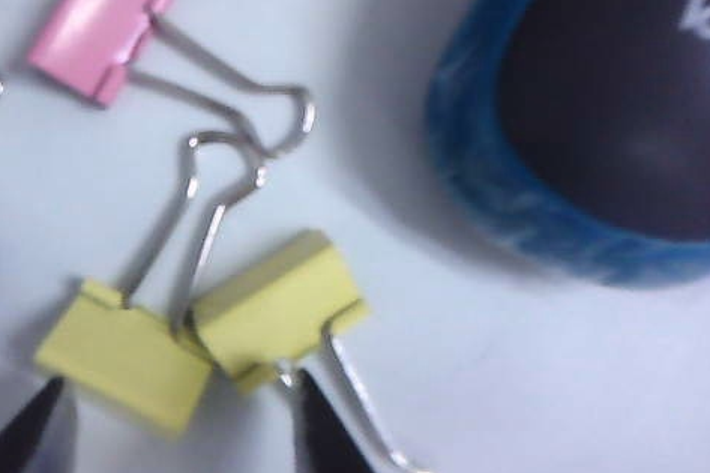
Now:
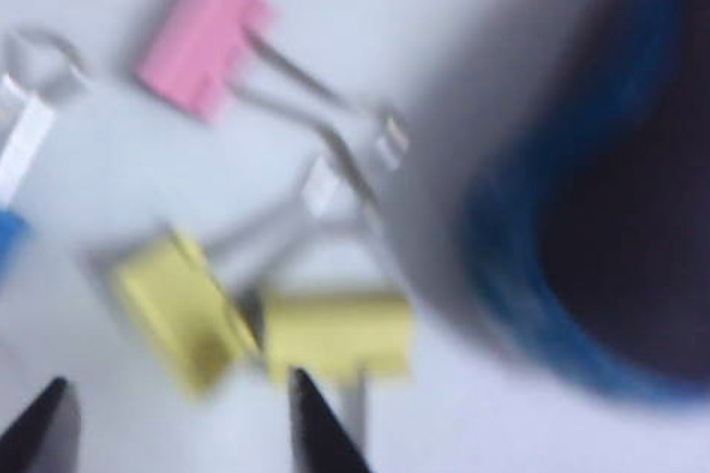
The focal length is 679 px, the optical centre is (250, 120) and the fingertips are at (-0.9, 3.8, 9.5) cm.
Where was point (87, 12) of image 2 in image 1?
out of view
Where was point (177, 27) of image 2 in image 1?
[73, 12]
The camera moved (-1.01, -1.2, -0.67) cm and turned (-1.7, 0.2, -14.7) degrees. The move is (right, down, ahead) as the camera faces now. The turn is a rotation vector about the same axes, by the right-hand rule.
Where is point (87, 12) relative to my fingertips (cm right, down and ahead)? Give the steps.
Same point in image 1: out of view, so can't triangulate
Estimated depth ≈ 13.0 cm
Right of the camera = (x − centre x) × depth / focal length = (87 − 250) × 13.0 / 679 = -3.1 cm
Down from the camera = (y − centre y) × depth / focal length = (12 − 120) × 13.0 / 679 = -2.1 cm
Offset = (right, down, depth) − fingertips = (-3.1, -2.1, 13.0) − (-0.9, 3.8, 9.5) = (-2.2, -5.9, 3.5) cm
Between the fingers? no
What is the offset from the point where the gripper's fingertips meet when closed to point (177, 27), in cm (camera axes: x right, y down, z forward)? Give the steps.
Same point in image 1: (73, 12)
Lens distortion: small
With the camera's turn undone = (73, 12) rotated by (1.7, -0.2, 14.7) degrees = (105, -51)
Parallax in y = -51 − 27 = -78 px
Pixels from centre = -51 − 120 = -171 px
Depth = (focal length × move down − pixels from centre × move ahead) / parallax = (679 × (-1.2) − (-171) × (-0.67)) / (-78) = (-814.8 − 114.57) / (-78) = -929.37 / (-78) = 11.9 cm
Right of the camera = (x − centre x) × depth / focal length = (177 − 250) × 11.9 / 679 = -1.3 cm
Down from the camera = (y − centre y) × depth / focal length = (27 − 120) × 11.9 / 679 = -1.6 cm
Offset = (right, down, depth) − fingertips = (-1.3, -1.6, 11.9) − (-0.9, 3.8, 9.5) = (-0.4, -5.4, 2.4) cm
Between the fingers? no
